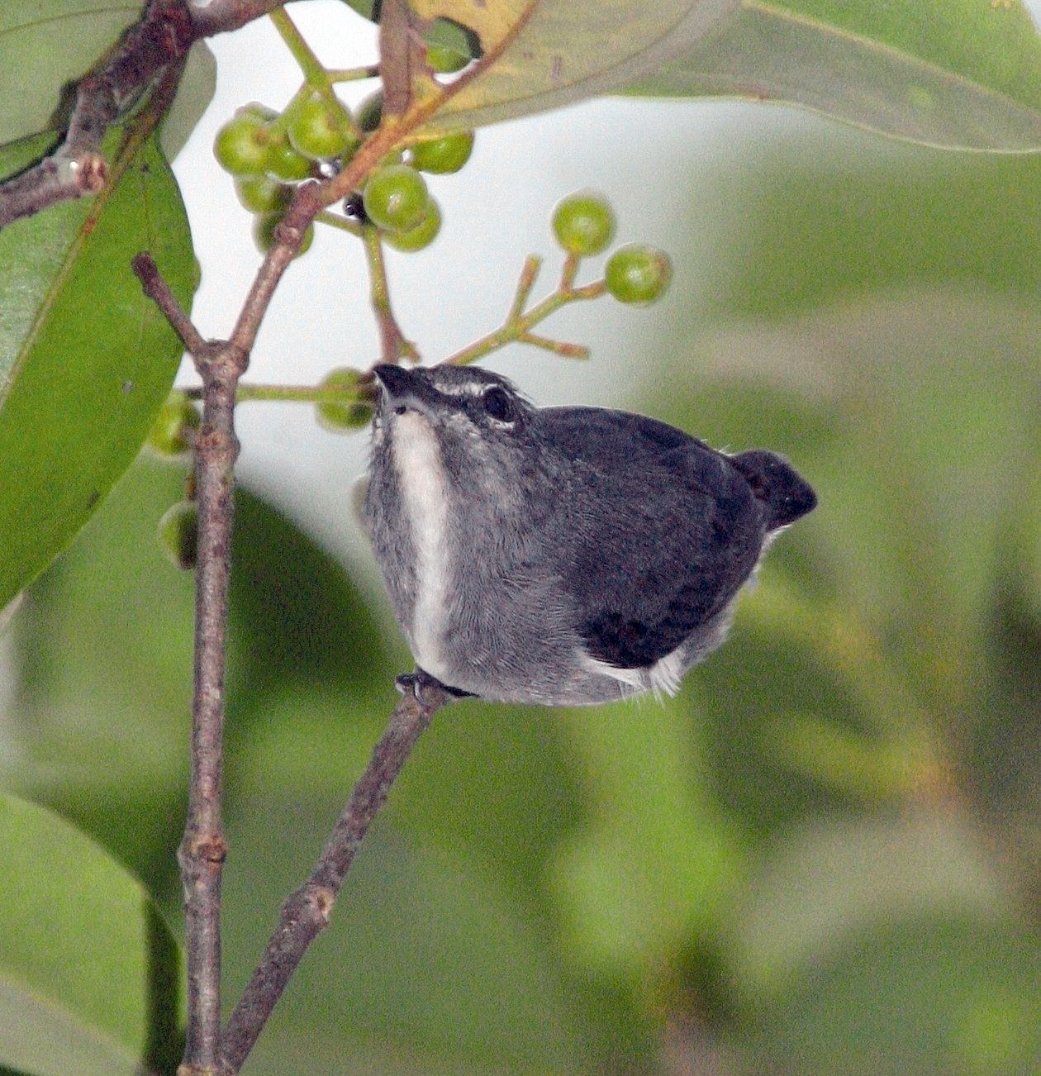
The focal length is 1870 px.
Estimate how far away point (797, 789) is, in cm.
34.8
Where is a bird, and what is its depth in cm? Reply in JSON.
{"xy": [558, 538], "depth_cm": 30.9}
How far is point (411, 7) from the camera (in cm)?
23.5
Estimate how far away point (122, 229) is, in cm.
24.8
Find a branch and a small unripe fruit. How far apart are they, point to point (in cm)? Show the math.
Branch: at (327, 873), depth ~ 24.4 cm
Small unripe fruit: at (180, 535), depth ~ 26.9 cm
Gap across the image ~ 5.0 cm
Depth gap = 26.9 - 24.4 = 2.5 cm
Straight-line distance = sqrt(gap across the image**2 + depth gap**2) = sqrt(5.0**2 + 2.5**2) = 5.6 cm
